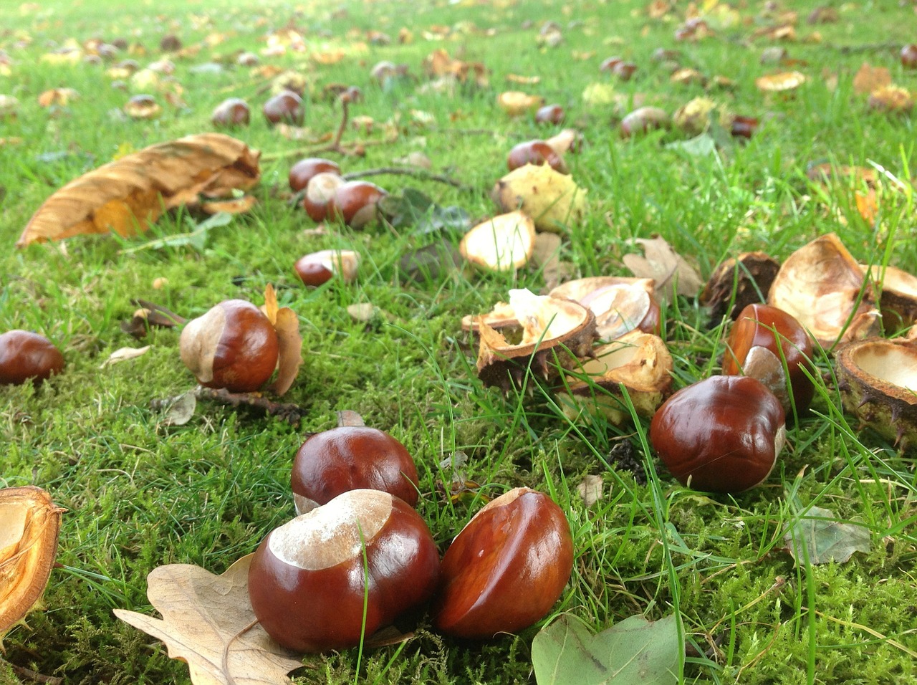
[INFO] distance camera to the broken husk fragment at pixel (534, 339): 260 mm
[INFO] nearer item, the thin branch at pixel (410, 173) vs the surface at (684, 228): the surface at (684, 228)
[INFO] the dry brown leaf at pixel (145, 188) distance to camera: 391 mm
[INFO] 3D dist the broken husk fragment at pixel (534, 339) to the surface at (684, 228): 109 mm
[INFO] camera depth of the chestnut at pixel (342, 570): 183 mm
[INFO] distance from camera to the surface at (559, 562): 190 mm
[INFO] the surface at (811, 412) behind the surface at (827, 585) (depth): 45 mm
